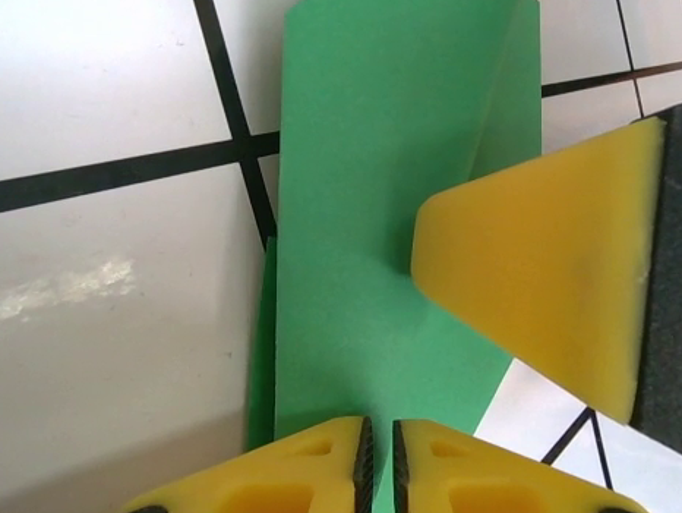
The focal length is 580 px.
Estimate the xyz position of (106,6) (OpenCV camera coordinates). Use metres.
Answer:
(-0.035, -0.037, 0.087)

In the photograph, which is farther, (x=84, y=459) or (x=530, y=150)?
(x=530, y=150)

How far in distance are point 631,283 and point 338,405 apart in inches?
2.17

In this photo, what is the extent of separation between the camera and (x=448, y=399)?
12.1cm

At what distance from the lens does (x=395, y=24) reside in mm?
105

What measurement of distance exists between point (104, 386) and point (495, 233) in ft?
0.19

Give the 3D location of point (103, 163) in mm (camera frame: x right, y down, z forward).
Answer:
(-34, -14, 85)

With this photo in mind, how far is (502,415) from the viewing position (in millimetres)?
147

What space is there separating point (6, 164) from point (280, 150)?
0.04m

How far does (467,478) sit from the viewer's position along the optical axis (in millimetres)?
71

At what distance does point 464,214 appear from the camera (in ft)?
0.27

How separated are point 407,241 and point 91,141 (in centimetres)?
5.4

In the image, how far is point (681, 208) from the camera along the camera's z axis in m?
0.06

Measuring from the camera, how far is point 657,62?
0.26 metres

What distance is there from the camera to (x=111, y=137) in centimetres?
8.6

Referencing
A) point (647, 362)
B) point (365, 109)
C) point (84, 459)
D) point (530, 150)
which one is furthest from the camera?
point (530, 150)

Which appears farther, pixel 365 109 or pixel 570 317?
pixel 365 109

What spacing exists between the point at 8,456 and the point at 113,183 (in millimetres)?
38

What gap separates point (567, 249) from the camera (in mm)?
68

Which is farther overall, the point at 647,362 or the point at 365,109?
the point at 365,109

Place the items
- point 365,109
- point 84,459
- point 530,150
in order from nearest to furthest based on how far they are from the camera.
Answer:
point 84,459 → point 365,109 → point 530,150

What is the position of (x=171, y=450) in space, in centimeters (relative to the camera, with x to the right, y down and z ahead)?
(-2.5, 2.9, 8.9)
